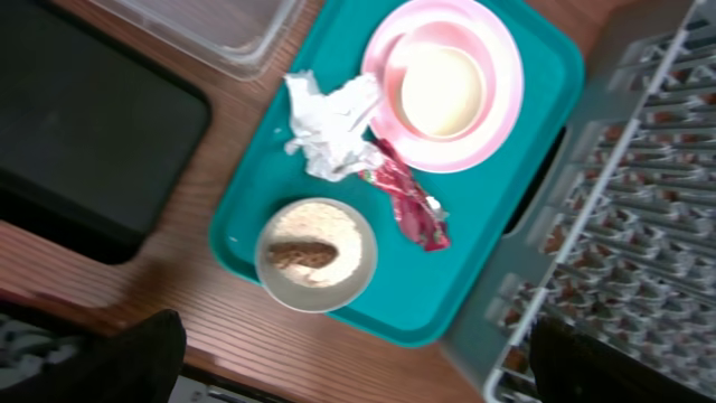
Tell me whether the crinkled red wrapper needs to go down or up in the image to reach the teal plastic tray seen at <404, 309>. down
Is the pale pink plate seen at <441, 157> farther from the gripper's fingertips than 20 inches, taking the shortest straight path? no
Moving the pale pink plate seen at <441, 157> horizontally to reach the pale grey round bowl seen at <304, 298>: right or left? left
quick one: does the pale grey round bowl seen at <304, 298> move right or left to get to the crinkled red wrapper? right
